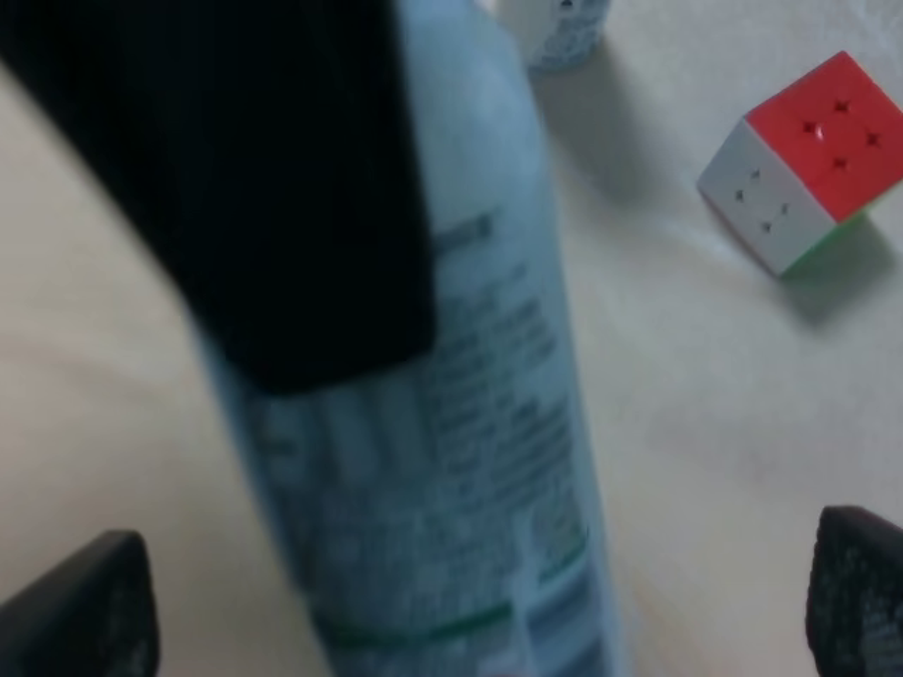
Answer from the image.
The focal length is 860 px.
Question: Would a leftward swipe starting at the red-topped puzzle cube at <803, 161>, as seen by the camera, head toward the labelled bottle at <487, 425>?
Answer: yes

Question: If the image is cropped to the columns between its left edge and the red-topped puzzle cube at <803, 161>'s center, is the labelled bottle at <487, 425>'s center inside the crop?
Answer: yes

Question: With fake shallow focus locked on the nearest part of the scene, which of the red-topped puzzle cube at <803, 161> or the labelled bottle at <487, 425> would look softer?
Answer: the red-topped puzzle cube

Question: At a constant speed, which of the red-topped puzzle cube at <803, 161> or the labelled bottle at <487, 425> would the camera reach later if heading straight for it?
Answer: the red-topped puzzle cube

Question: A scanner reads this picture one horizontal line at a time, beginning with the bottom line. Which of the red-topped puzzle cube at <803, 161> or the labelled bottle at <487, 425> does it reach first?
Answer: the labelled bottle

